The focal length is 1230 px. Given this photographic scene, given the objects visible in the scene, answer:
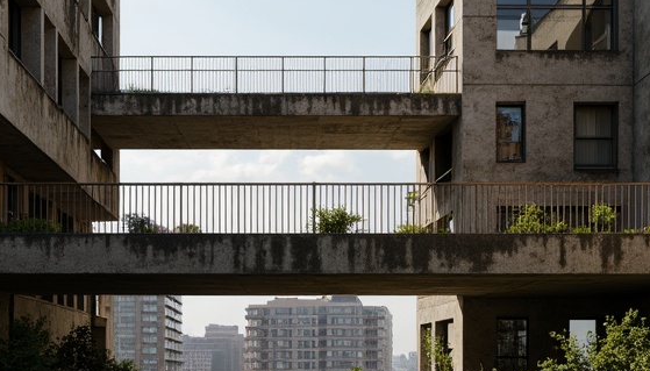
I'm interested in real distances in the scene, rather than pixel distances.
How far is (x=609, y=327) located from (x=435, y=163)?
1235 cm

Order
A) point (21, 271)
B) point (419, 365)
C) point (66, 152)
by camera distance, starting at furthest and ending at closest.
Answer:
point (419, 365) → point (66, 152) → point (21, 271)

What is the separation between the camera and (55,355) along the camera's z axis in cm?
2651

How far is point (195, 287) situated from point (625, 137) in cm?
1133

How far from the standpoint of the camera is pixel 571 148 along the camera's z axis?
3059 cm

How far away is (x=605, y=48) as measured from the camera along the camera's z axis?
101ft

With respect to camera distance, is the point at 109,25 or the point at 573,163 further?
the point at 109,25

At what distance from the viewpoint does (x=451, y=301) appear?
33.3 meters

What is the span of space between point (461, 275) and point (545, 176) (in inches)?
320

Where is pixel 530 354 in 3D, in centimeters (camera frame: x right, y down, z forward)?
(500, 409, 3054)

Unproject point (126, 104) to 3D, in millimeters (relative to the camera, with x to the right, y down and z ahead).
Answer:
(-5655, -2314, 34741)

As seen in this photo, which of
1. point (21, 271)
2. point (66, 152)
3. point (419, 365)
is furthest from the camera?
point (419, 365)

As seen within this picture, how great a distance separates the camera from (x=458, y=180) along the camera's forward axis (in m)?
32.1

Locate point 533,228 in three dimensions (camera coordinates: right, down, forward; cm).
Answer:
(424, 87, 2543)

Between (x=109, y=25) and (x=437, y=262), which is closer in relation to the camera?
(x=437, y=262)

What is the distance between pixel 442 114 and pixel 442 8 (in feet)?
13.4

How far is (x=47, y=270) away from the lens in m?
22.4

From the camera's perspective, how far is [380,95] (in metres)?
32.8

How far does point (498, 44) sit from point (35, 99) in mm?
11763

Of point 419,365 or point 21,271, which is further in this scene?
point 419,365

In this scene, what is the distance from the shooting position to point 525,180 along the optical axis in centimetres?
3082

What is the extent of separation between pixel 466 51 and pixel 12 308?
1275 centimetres

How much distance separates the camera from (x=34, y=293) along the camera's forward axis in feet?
100
